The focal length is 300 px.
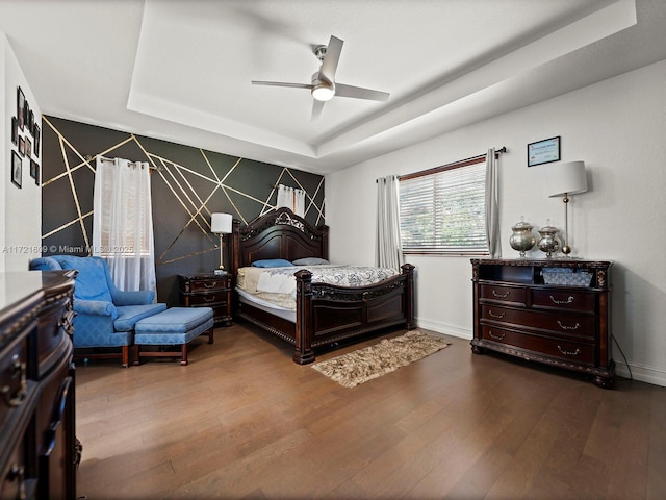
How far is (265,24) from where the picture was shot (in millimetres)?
2334

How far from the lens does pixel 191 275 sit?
4160 millimetres

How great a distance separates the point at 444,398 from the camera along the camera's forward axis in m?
2.28

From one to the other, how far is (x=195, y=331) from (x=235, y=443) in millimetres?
1603

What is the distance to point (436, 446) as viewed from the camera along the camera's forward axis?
1734 millimetres

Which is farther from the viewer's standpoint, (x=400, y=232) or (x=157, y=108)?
(x=400, y=232)

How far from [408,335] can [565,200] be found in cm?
225

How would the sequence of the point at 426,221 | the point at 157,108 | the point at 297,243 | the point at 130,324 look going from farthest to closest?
the point at 297,243
the point at 426,221
the point at 157,108
the point at 130,324

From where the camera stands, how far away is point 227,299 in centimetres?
430

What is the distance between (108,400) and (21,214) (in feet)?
5.94

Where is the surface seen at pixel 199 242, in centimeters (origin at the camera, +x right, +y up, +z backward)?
(-202, 12, -450)

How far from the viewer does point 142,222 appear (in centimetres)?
389

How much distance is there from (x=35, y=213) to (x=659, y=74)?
5950 mm

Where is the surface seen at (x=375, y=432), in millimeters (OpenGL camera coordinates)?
(263, -1142, -1860)

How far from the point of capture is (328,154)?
4.76m

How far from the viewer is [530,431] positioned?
186 cm

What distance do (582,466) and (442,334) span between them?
2.37 meters

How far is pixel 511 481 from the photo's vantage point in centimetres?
147

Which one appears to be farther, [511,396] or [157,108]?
[157,108]

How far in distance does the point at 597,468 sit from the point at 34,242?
480 centimetres

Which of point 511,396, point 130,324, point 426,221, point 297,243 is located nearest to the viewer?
point 511,396

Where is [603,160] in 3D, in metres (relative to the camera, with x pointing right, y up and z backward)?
(2.52, 0.83, -2.78)
